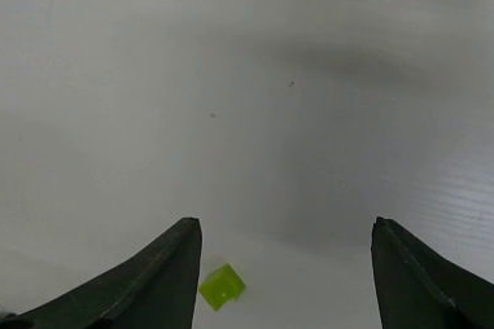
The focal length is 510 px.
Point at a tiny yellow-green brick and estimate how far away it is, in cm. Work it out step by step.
Pixel: (223, 285)
Endpoints: (205, 299), (238, 274)
Apparent size = √((238 - 205)² + (299 - 274)²) = 41 px
Physical size ≈ 2.1 cm
Distance = focal length × physical size / apparent size = 510 × 2.1 / 41 = 26.1 cm
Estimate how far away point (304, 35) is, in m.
0.209
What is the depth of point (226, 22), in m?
0.217
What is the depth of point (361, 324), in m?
0.248
